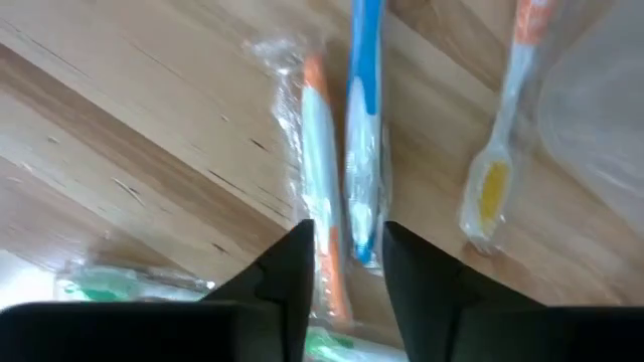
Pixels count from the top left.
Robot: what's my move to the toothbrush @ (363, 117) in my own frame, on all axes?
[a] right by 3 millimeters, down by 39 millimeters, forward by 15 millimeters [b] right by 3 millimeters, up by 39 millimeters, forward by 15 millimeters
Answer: [b]
